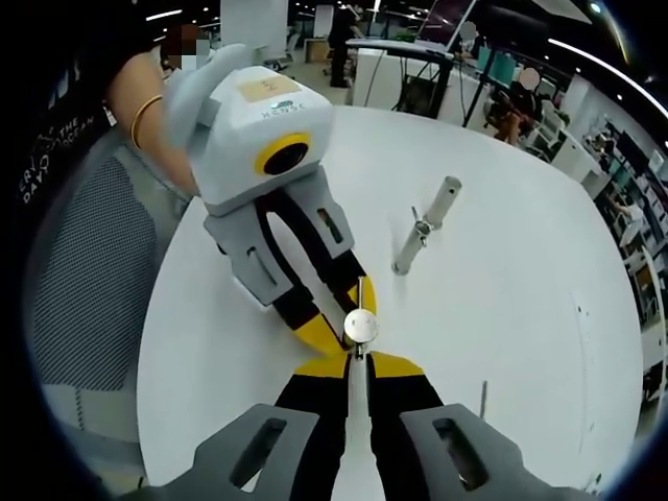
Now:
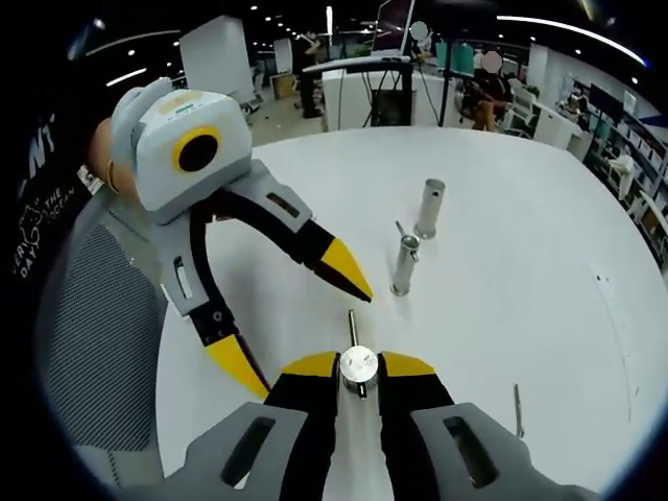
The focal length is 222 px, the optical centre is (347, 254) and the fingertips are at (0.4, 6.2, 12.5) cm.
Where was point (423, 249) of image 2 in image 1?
[431, 237]
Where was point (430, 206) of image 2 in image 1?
[444, 201]
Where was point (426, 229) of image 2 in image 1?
[434, 220]
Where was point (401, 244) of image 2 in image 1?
[414, 228]
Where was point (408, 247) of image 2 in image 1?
[420, 232]
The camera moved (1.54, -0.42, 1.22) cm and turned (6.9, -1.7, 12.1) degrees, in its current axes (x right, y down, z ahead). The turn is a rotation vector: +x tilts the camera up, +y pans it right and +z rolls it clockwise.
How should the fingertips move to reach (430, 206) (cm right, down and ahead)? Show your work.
In image 1: (444, 201)
Lens distortion: small
With the camera's turn undone = (444, 201) rotated by (-6.9, 1.7, -12.1) degrees = (439, 209)
Parallax in x = 439 - 430 = 9 px, too small to triangulate
Estimated depth: about 20.0 cm
Right of the camera: about 8.0 cm
Down from the camera: about -4.7 cm
Offset = (right, down, depth) - fingertips = (8.0, -4.7, 20.0) - (0.4, 6.2, 12.5) = (7.6, -10.9, 7.5) cm
Between the fingers? no
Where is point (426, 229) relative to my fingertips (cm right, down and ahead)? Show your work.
In image 1: (434, 220)
Lens distortion: small
With the camera's turn undone = (434, 220) rotated by (-6.9, 1.7, -12.1) degrees = (434, 229)
Parallax in x = 434 - 426 = 8 px, too small to triangulate
Estimated depth: about 22.4 cm
Right of the camera: about 8.4 cm
Down from the camera: about -2.7 cm
Offset = (right, down, depth) - fingertips = (8.4, -2.7, 22.4) - (0.4, 6.2, 12.5) = (8.0, -8.9, 9.9) cm
Between the fingers? no
